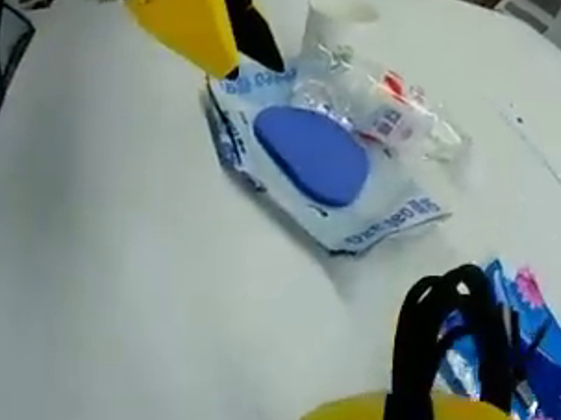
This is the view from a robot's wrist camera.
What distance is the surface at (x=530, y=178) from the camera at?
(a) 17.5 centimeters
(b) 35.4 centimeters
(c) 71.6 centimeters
b
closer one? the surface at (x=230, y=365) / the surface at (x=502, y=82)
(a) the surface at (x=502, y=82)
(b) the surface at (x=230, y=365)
b
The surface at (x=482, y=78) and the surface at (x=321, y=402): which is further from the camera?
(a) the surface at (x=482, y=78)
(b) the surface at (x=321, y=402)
a
